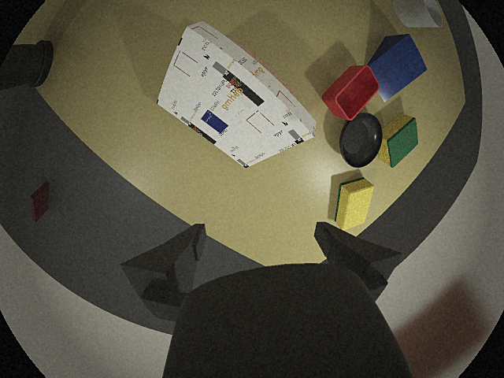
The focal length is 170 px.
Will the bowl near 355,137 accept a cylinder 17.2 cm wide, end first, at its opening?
Nope

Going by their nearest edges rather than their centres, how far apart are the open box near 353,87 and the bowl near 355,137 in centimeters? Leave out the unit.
0.5

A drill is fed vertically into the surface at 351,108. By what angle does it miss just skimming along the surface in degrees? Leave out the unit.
1

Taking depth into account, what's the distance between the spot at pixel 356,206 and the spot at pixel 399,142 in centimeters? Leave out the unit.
14.9

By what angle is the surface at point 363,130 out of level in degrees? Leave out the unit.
1

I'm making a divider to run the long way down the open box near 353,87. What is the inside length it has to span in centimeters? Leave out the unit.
8.1

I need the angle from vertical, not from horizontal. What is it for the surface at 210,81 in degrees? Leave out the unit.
49

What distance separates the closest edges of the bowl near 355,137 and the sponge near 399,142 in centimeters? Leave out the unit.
0.5

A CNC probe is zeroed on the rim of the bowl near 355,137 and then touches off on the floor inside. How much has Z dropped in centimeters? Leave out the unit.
2.1

